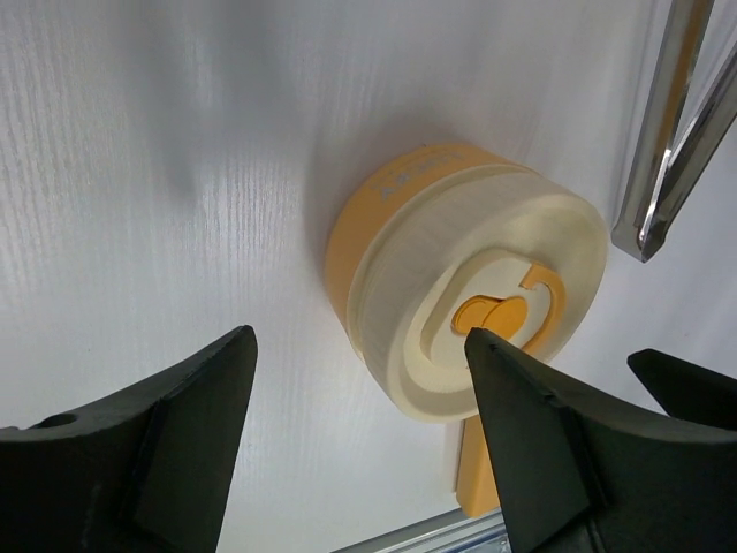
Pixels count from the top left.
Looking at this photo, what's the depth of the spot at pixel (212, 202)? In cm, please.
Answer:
18.3 cm
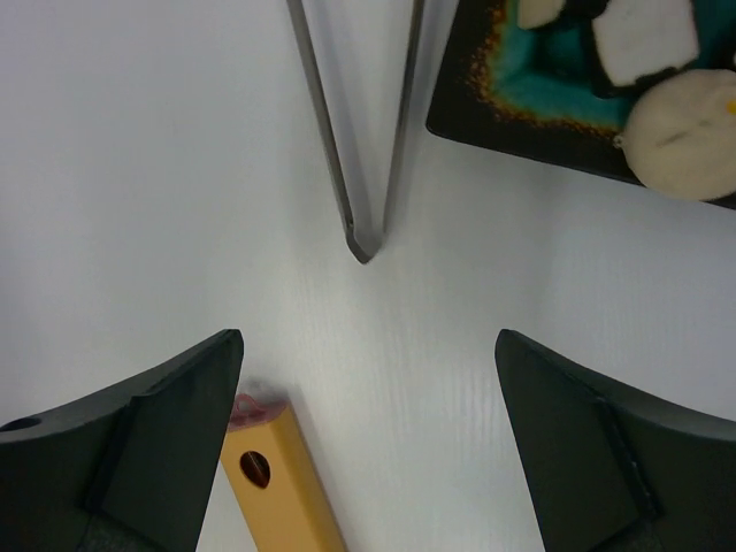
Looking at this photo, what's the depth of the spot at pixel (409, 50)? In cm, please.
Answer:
24.5 cm
